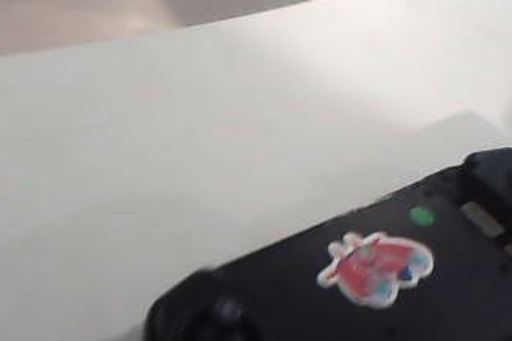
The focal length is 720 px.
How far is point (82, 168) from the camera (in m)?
0.318
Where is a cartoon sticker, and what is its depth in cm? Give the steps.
Position in the image: (375, 266)
Opposite edges: (332, 259), (420, 281)
Size in pixels = sqrt((420 - 332)^2 + (281 - 259)^2) = 91 px
Physical size: about 3.7 cm
Depth = focal length * physical size / size in pixels = 720 * 3.7 / 91 = 29.3 cm
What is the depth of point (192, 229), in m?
0.313
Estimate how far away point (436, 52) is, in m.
0.446
